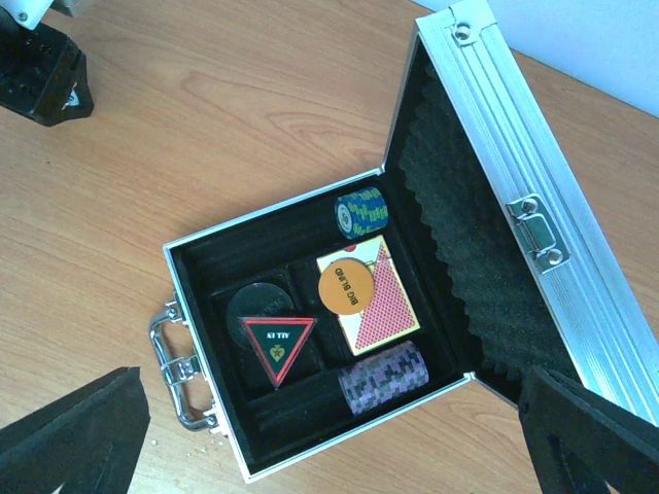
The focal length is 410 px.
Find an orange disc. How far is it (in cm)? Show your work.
Position in the image: (346, 285)
Edge pixels: (318, 286), (374, 286)
Size in pixels = 374 − 318 = 56 px
Actual size ≈ 4.9 cm
Distance = focal length × actual size ÷ size in pixels = 410 × 4.9 ÷ 56 = 35.9 cm
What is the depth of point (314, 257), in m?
0.36
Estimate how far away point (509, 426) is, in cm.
37.9
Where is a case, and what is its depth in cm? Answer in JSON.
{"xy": [516, 283], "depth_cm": 21.7}
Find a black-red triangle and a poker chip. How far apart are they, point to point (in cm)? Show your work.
Black-red triangle: pixel (278, 339), depth ≈ 35.0 cm
Poker chip: pixel (392, 373), depth ≈ 33.2 cm
Difference in the image plane ≈ 9.9 cm
Depth difference = 35.0 − 33.2 = 1.8 cm
Distance = √(difference in the image plane² + depth difference²) = √(9.9² + 1.8²) = 10.1 cm
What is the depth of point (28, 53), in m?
0.29
